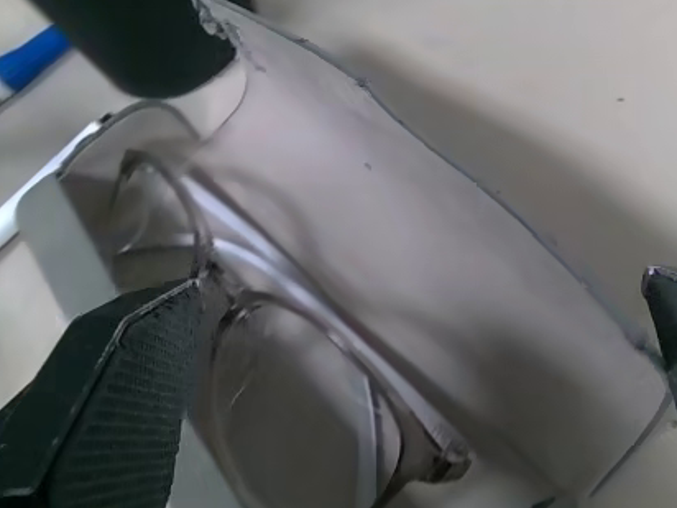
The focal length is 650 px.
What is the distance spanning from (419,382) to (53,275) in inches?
3.82

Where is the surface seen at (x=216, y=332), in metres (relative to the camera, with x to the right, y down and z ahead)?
(-0.032, 0.021, 0.176)

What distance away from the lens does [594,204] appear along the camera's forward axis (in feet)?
0.513

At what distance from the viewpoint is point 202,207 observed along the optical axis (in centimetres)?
19.3

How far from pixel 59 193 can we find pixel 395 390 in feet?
0.347

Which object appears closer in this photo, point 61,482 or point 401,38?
point 61,482

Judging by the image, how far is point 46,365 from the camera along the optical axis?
70 mm

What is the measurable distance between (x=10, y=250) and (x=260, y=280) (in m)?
0.105

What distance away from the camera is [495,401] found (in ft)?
0.458

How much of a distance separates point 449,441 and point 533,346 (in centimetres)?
2.8

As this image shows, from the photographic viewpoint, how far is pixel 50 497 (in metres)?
0.059

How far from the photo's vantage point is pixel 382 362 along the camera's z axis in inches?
5.93

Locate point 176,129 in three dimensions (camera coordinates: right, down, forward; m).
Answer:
(-0.051, -0.040, 0.209)

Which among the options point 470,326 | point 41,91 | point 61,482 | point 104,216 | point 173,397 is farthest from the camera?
point 41,91

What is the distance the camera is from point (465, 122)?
0.185 metres

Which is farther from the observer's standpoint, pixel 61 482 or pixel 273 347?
pixel 273 347

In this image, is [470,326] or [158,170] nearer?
[470,326]

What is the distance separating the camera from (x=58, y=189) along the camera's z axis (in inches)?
7.14

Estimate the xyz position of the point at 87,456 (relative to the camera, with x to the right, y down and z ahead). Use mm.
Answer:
(-24, 20, 64)

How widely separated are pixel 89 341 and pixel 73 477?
0.054ft

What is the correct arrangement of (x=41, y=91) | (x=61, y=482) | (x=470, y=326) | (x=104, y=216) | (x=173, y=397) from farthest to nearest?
(x=41, y=91), (x=104, y=216), (x=470, y=326), (x=173, y=397), (x=61, y=482)

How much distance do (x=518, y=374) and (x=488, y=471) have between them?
0.022 meters

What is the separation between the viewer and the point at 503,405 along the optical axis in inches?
5.46
